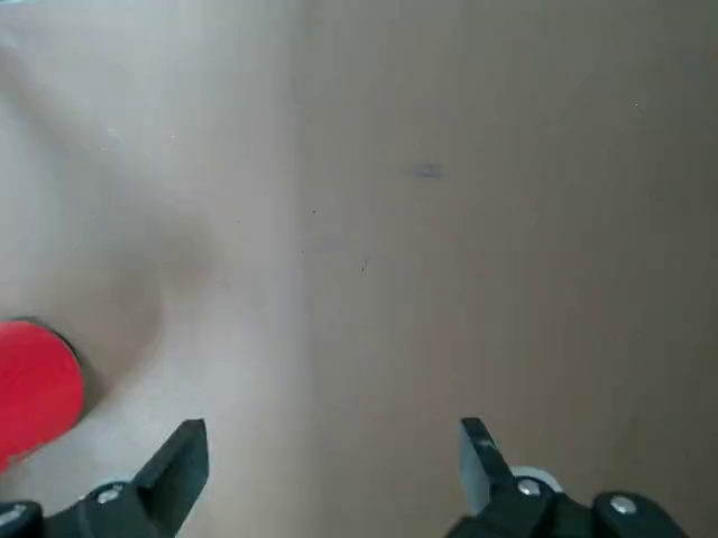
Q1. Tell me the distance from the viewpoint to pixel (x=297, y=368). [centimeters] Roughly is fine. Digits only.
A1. 61

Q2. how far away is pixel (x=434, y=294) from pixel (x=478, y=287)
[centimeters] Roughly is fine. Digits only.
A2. 6

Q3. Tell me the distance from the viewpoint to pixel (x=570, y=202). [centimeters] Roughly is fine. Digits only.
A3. 57

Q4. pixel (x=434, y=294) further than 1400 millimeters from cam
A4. nope

